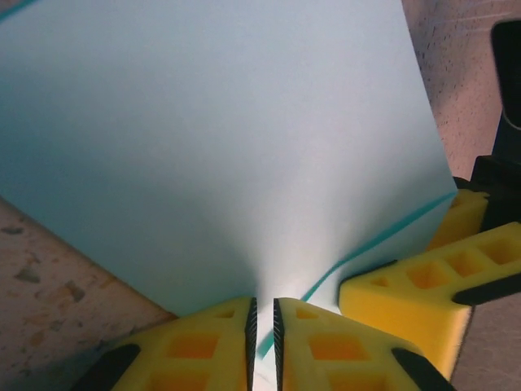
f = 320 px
What is the distance that the fingertips are from the paper at <217, 148>?
approx. 5.1 centimetres
